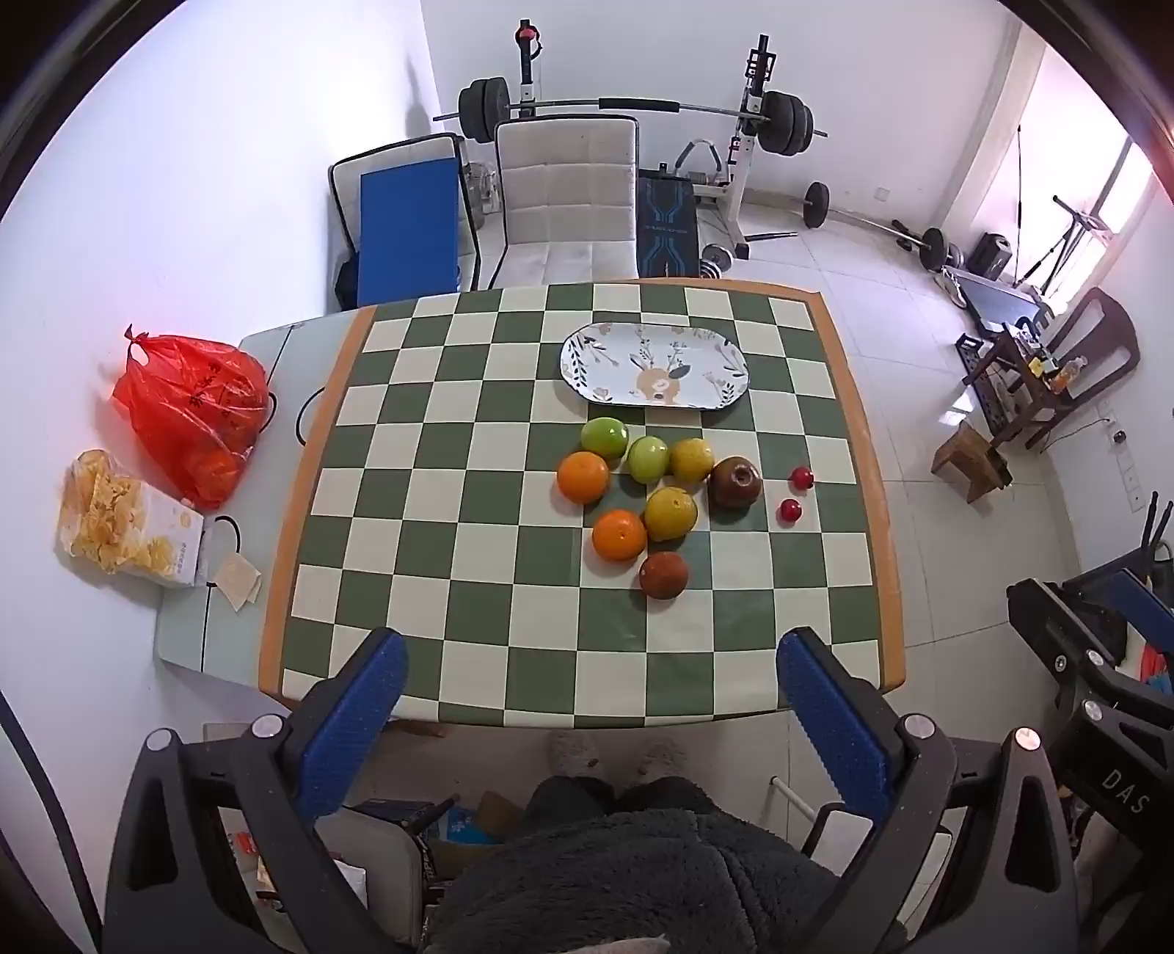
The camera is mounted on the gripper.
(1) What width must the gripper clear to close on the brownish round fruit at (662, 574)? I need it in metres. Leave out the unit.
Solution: 0.057
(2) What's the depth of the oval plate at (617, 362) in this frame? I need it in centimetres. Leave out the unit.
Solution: 66.5
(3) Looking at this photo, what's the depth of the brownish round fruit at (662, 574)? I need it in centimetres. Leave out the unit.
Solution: 49.6
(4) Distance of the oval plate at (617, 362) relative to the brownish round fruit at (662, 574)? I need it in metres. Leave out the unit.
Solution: 0.339
